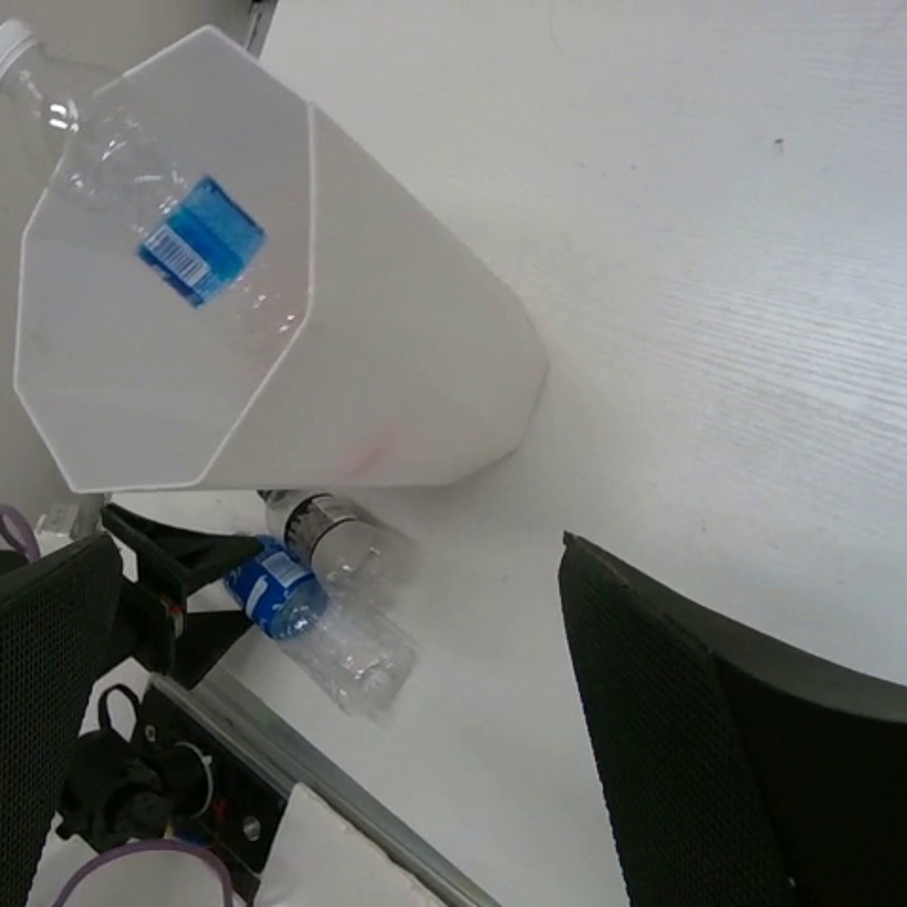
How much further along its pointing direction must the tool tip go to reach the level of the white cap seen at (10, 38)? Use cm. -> ~27.3 cm.
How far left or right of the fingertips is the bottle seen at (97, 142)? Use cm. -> Left by 13.5 cm.
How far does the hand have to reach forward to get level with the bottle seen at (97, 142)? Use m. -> ~0.283 m.
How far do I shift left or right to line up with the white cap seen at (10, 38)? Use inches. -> Left by 6.2 in.
